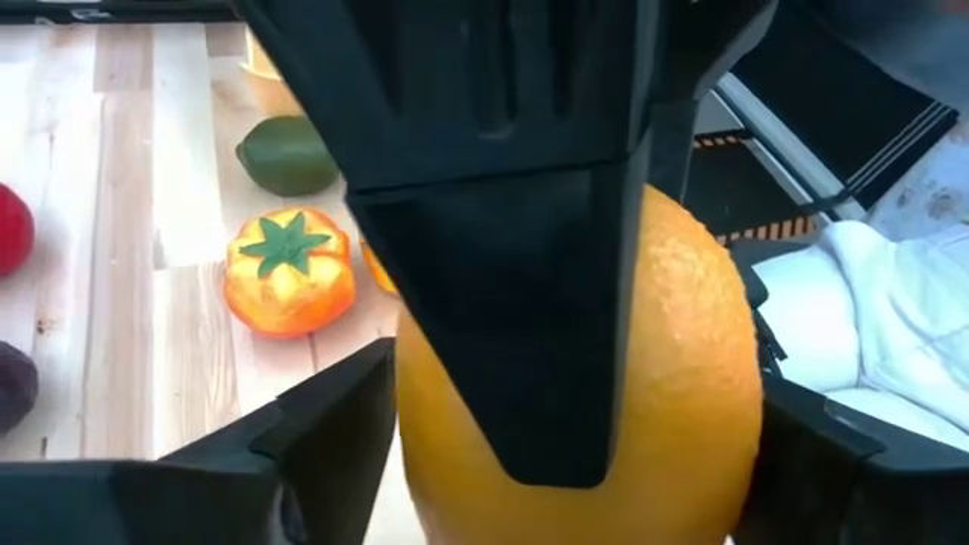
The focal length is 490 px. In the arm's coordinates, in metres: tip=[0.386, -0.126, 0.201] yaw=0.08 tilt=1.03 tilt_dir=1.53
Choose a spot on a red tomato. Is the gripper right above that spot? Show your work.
Red tomato: pixel (15, 212)
Spot straight below the gripper: (441, 537)
Gap right in the image: about -0.264 m
Gap up in the image: about 0.154 m
Image right, in the arm's axes = (cos(yaw), sin(yaw)) = (cos(0.08), sin(0.08)) = (0.997, 0.080)
Image up, in the arm's axes = (-sin(yaw), cos(yaw)) = (-0.080, 0.997)
Move = gap right * image right + gap up * image up = -0.264 * (0.997, 0.080) + 0.154 * (-0.080, 0.997) = (-0.276, 0.132) m
New position = tip + move = (0.386, -0.126) + (-0.276, 0.132) = (0.110, 0.006) m
Length of the move = sqrt((-0.276)^2 + 0.132^2) = 0.306 m
Lined up (within 0.02 m)? 0.306 >= 0.02, so no
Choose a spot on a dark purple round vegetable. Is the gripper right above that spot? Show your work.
Dark purple round vegetable: pixel (18, 370)
Spot straight below the gripper: (441, 537)
Gap right in the image: about -0.219 m
Gap up in the image: about 0.062 m
Image right, in the arm's axes = (cos(yaw), sin(yaw)) = (cos(0.08), sin(0.08)) = (0.997, 0.080)
Image up, in the arm's axes = (-sin(yaw), cos(yaw)) = (-0.080, 0.997)
Move = gap right * image right + gap up * image up = -0.219 * (0.997, 0.080) + 0.062 * (-0.080, 0.997) = (-0.223, 0.044) m
New position = tip + move = (0.386, -0.126) + (-0.223, 0.044) = (0.163, -0.082) m
Length of the move = sqrt((-0.223)^2 + 0.044^2) = 0.227 m
Lined up (within 0.02 m)? 0.227 >= 0.02, so no
